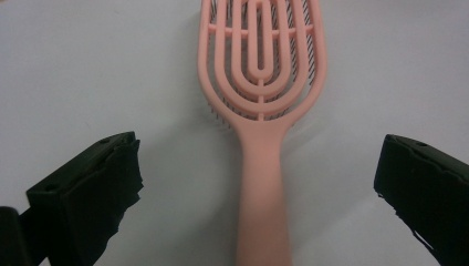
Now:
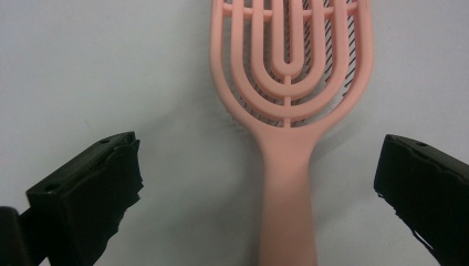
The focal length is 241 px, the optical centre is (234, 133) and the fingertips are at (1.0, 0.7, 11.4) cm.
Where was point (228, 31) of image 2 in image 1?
[212, 46]
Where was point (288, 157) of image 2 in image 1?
[262, 146]
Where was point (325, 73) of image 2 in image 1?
[291, 76]
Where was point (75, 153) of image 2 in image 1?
[76, 153]
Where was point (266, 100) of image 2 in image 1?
[243, 98]
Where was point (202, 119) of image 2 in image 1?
[191, 121]
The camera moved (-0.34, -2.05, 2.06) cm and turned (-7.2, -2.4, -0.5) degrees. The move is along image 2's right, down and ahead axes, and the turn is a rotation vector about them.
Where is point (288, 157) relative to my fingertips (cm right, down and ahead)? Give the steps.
Same point in image 1: (262, 146)
Lens distortion: small
Without the rotation = (262, 146) rotated by (7.2, 2.4, 0.5) degrees = (272, 116)
Shift in y = 116 - 157 = -41 px
Pixels from centre = 116 - 133 = -17 px
Depth = (focal length * move down - pixels from centre * move ahead) / shift = (241 * (-2.05) - (-17) * 2.06) / (-41) = (-494.05 - (-35.02)) / (-41) = -459.03 / (-41) = 11.2 cm
Right of the camera = (x - centre x) * depth / focal length = (288 - 234) * 11.2 / 241 = 2.5 cm
Down from the camera = (y - centre y) * depth / focal length = (157 - 133) * 11.2 / 241 = 1.1 cm
From the fingertips = (right, down, depth) - fingertips = (2.5, 1.1, 11.2) - (1.0, 0.7, 11.4) = (1.5, 0.4, -0.2) cm
Would the fingertips close on that exact spot? yes
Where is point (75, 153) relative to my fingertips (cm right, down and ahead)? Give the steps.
Same point in image 1: (76, 153)
Lens distortion: small
Without the rotation = (76, 153) rotated by (7.2, 2.4, 0.5) degrees = (90, 121)
Shift in y = 121 - 153 = -32 px
Pixels from centre = 121 - 133 = -12 px
Depth = (focal length * move down - pixels from centre * move ahead) / shift = (241 * (-2.05) - (-12) * 2.06) / (-32) = (-494.05 - (-24.72)) / (-32) = -469.33 / (-32) = 14.7 cm
Right of the camera = (x - centre x) * depth / focal length = (75 - 234) * 14.7 / 241 = -9.7 cm
Down from the camera = (y - centre y) * depth / focal length = (153 - 133) * 14.7 / 241 = 1.2 cm
From the fingertips = (right, down, depth) - fingertips = (-9.7, 1.2, 14.7) - (1.0, 0.7, 11.4) = (-10.7, 0.5, 3.3) cm
Would the fingertips close on that exact spot? no
